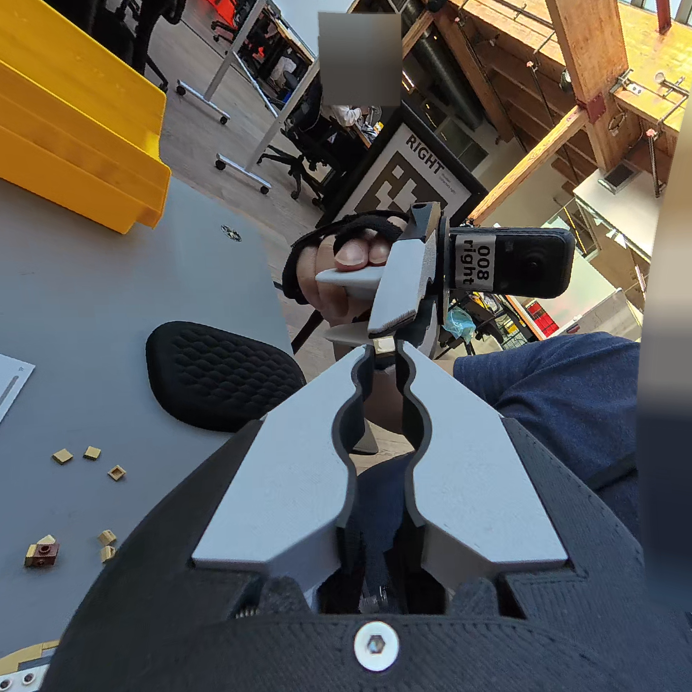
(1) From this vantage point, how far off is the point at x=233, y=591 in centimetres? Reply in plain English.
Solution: 5.9 cm, roughly.
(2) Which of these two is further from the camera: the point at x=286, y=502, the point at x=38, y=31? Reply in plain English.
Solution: The point at x=38, y=31 lies farther out.
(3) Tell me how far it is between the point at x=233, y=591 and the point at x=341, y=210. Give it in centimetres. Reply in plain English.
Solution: Close to 91.2 cm.
